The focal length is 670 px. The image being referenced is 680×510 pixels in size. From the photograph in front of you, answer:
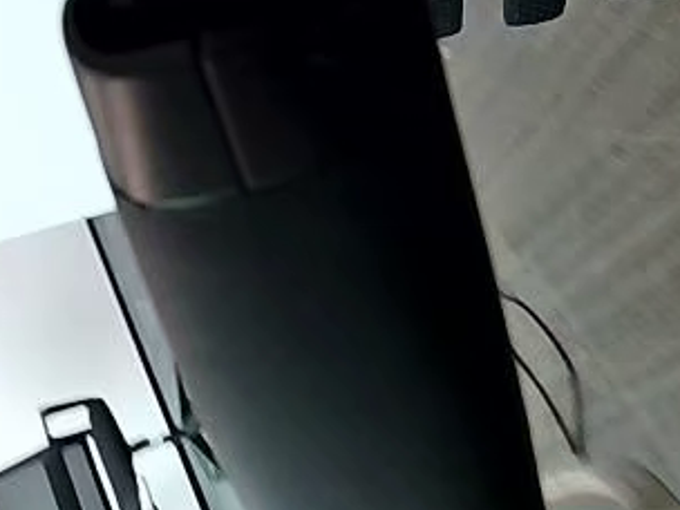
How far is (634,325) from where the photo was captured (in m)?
0.83

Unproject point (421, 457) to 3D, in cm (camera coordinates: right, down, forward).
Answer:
(0.6, 1.5, 5.2)

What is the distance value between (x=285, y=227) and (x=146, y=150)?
1.1 centimetres

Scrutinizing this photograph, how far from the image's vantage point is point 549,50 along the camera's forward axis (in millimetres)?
833

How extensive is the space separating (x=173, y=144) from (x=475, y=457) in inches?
1.25

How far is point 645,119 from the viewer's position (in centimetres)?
77.6

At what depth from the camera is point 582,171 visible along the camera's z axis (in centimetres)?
83.5

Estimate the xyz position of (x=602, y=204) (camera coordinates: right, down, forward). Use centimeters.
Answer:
(29.4, -5.8, 82.8)

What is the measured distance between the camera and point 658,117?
766mm

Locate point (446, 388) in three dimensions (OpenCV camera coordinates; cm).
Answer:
(0.7, 1.0, 5.0)

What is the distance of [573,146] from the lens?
83.5 centimetres

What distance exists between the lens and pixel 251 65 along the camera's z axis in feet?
0.14

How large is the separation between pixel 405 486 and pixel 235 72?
0.108 ft

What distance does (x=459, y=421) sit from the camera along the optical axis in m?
0.05

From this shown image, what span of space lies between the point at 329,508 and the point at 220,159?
29mm

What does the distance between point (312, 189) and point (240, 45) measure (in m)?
0.01

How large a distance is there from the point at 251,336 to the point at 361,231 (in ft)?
0.04

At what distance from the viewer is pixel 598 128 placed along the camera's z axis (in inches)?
31.93
